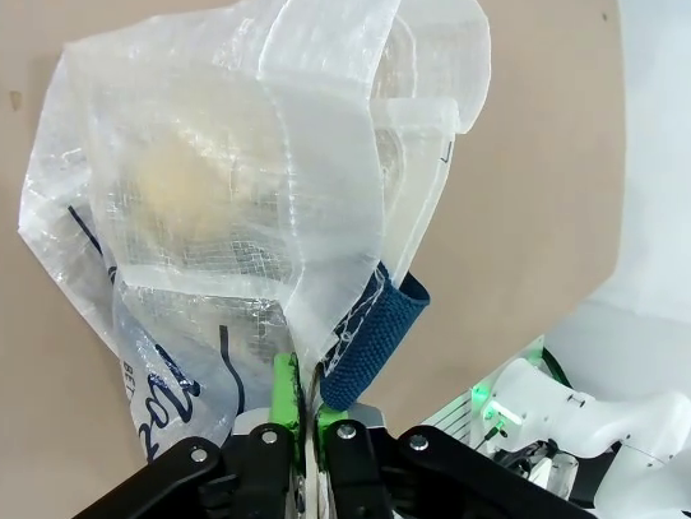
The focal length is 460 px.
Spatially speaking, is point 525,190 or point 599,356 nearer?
point 525,190

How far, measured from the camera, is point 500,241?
50.3cm

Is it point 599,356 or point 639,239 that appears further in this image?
point 599,356

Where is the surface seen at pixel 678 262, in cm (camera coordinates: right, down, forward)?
(88.5, 0.6, 100.4)

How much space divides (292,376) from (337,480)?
0.044 m

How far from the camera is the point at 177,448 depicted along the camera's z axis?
97 mm

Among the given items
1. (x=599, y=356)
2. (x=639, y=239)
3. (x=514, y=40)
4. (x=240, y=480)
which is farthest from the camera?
(x=599, y=356)

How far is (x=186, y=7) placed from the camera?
25.6 centimetres

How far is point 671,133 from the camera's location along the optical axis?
0.951m

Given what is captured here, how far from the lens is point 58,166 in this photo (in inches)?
9.41

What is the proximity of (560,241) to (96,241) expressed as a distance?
55.8cm

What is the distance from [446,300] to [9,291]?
39.4 centimetres

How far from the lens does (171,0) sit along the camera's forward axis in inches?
9.82

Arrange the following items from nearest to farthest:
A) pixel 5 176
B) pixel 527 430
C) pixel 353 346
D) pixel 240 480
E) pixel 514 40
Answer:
1. pixel 240 480
2. pixel 353 346
3. pixel 5 176
4. pixel 514 40
5. pixel 527 430

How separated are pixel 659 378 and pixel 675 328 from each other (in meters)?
0.158

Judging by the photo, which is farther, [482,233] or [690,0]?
[690,0]

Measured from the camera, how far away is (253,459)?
9.6cm

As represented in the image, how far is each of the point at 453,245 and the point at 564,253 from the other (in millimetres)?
251

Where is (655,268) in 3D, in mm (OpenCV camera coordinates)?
(843, 24, 1059)

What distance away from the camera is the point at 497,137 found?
458mm

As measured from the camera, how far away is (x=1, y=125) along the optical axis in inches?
8.34

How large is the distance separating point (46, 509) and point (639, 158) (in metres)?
1.364

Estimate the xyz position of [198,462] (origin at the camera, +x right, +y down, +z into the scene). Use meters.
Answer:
(-0.033, 0.046, 0.094)
